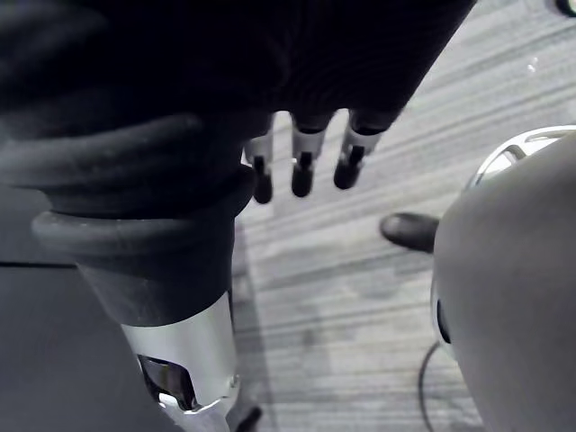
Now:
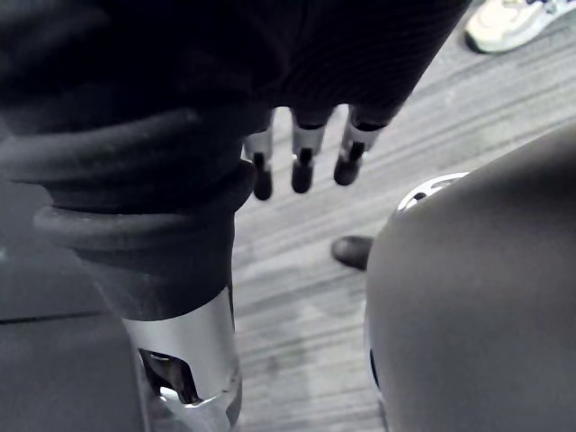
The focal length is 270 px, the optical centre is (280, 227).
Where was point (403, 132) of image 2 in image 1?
[474, 101]
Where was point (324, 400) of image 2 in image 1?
[360, 377]
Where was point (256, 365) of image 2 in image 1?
[290, 337]
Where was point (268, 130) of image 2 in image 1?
on the gripper
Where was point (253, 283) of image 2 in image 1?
[292, 255]
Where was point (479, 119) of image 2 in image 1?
[564, 90]
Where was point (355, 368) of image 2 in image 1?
[397, 349]
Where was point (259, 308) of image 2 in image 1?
[297, 281]
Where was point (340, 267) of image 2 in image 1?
[388, 245]
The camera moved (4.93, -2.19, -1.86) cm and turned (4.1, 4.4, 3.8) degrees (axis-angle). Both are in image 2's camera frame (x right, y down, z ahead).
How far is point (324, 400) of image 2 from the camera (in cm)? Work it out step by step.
In image 1: (360, 377)
Lens distortion: small
With the camera's turn undone = (360, 377) rotated by (-4.1, -4.4, -3.8) degrees = (351, 395)
Parallax in x = 351 - 324 = 27 px
Pixels from centre = 351 - 280 = 71 px
Depth = (focal length · move right - pixels from centre · move ahead) / parallax = (270 · 4.93 - 71 · (-1.86)) / 27 = (1331.1 - (-132.06)) / 27 = 1463.16 / 27 = 54.2 cm
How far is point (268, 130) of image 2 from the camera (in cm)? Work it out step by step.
In image 1: it moves with the camera, so can't triangulate
Depth by eye ≈ 11.4 cm
